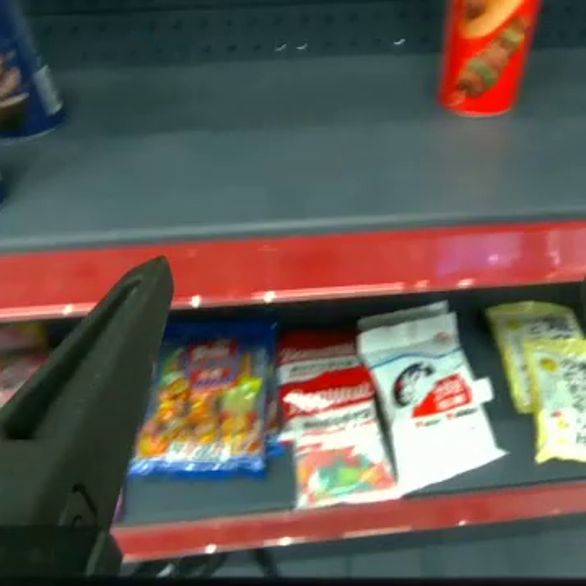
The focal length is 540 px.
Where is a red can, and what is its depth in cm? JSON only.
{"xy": [492, 25], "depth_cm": 40.4}
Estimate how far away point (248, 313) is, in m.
0.793
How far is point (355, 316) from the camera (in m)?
0.818
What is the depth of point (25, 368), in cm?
74.8
